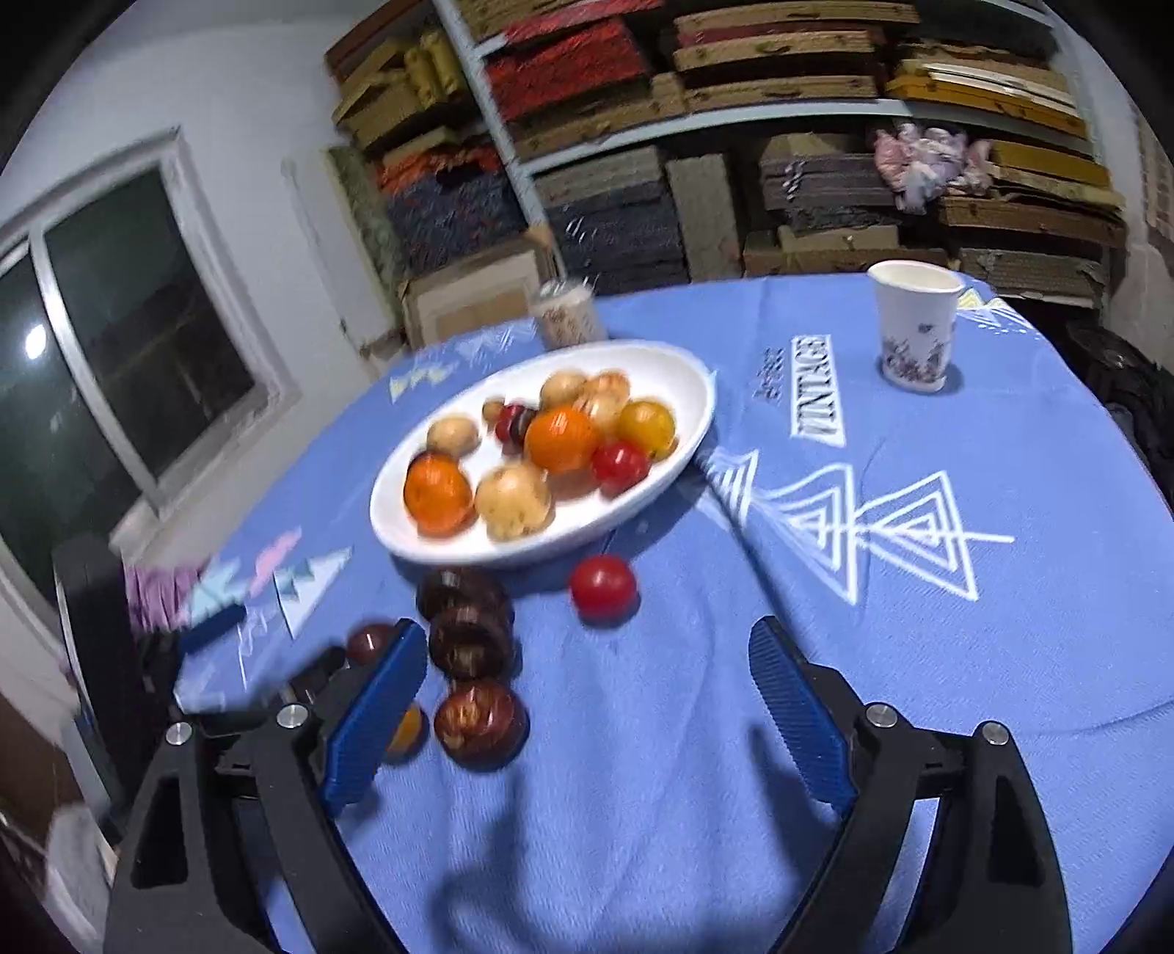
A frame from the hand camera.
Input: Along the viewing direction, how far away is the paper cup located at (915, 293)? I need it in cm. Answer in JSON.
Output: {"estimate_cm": 20.9}
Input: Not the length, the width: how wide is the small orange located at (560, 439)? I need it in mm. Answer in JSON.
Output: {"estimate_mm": 41}
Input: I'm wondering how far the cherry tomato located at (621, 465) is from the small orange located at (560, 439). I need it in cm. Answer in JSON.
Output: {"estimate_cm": 3.8}
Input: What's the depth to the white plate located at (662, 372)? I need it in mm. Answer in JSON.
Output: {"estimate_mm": 337}
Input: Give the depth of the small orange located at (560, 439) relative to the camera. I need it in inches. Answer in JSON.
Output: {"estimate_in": 10.0}
